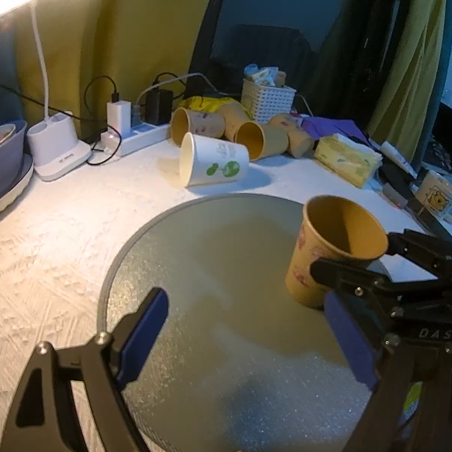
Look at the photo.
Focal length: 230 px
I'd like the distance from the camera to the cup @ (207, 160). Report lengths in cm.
Around 27.4 cm.
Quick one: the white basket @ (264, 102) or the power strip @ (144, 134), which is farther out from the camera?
The white basket is deeper.
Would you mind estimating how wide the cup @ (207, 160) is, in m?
Probably around 0.058 m.
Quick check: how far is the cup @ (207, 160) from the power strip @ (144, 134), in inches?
Around 6.9 in, point to point.
